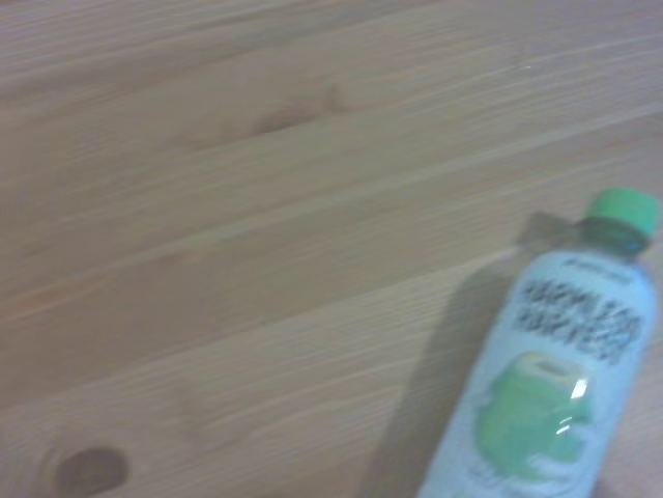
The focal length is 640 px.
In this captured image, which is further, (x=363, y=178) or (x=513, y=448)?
(x=363, y=178)

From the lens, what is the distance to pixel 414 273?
0.316 metres

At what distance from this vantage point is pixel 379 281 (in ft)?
1.029

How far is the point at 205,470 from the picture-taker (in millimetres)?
288

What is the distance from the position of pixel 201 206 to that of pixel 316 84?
0.089m

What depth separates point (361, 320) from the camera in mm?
309

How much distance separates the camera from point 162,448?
0.949 feet

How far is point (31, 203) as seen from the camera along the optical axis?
312mm

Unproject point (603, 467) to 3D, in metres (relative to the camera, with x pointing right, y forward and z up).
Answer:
(0.127, 0.299, -0.100)

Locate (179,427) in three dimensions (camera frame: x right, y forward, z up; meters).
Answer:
(-0.068, 0.292, -0.080)

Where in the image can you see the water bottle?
(539, 394)

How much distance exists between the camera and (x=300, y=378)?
0.301 meters

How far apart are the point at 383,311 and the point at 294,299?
0.044 m

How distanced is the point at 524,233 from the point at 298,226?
0.375ft

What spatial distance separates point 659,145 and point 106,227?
0.942 feet

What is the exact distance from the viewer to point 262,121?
0.329 m

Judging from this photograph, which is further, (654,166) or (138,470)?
(654,166)
